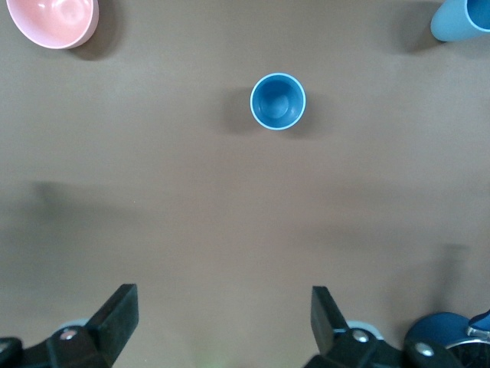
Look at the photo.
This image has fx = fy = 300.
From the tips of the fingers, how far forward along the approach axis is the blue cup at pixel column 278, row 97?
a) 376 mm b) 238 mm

a

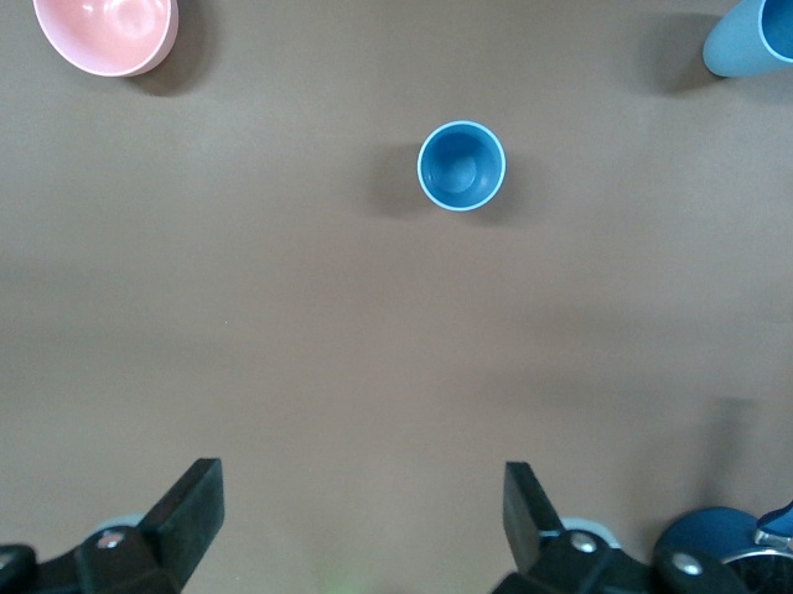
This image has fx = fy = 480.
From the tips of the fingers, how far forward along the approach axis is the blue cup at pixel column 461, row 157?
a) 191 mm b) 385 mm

b

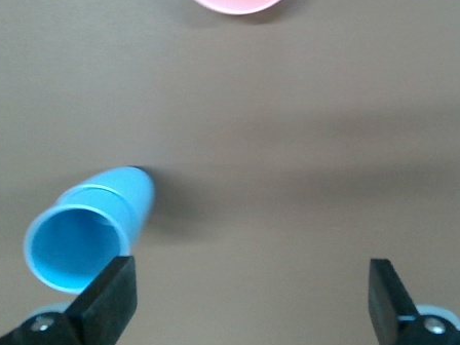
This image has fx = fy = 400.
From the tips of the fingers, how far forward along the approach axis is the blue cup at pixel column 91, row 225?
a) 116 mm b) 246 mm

b

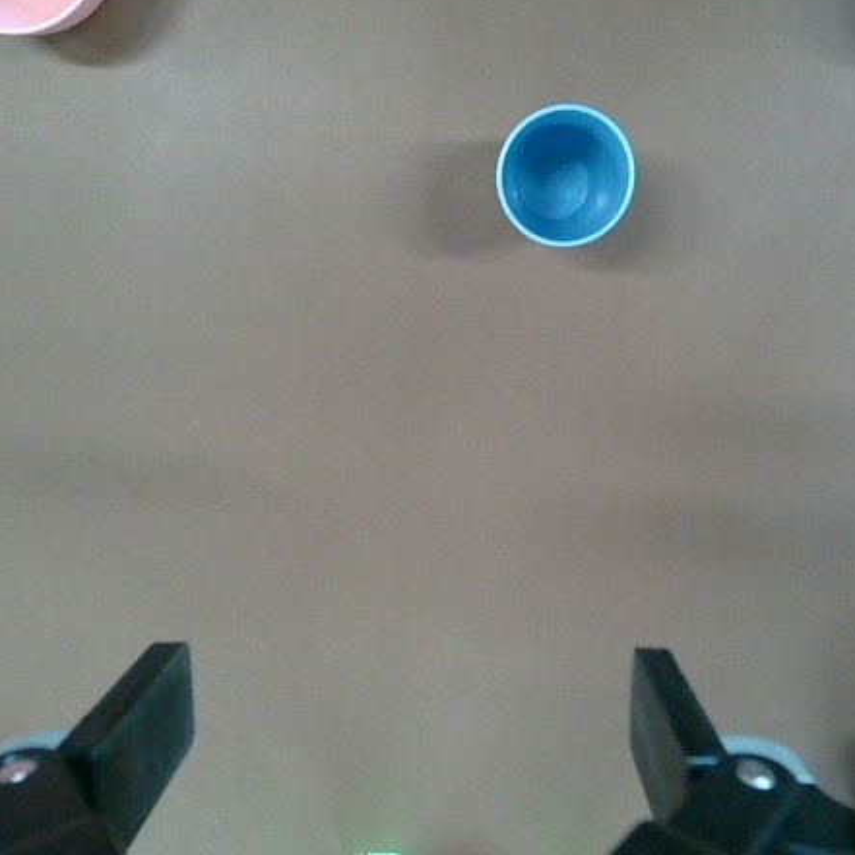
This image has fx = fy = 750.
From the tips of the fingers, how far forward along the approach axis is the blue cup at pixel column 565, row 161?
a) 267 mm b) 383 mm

b

